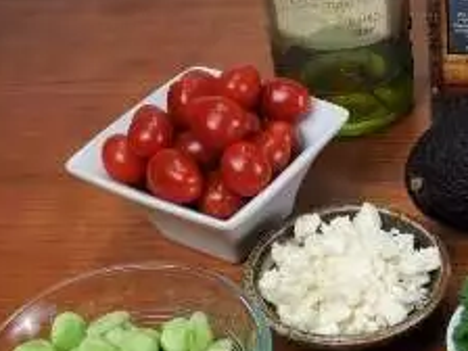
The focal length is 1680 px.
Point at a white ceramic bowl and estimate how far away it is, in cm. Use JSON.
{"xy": [203, 224], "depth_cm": 86.8}
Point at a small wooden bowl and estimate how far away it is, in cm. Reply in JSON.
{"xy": [343, 339], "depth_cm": 82.5}
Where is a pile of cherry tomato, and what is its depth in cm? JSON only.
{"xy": [212, 138], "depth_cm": 88.2}
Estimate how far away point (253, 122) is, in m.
0.90
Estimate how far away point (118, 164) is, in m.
0.88
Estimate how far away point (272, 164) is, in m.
0.89
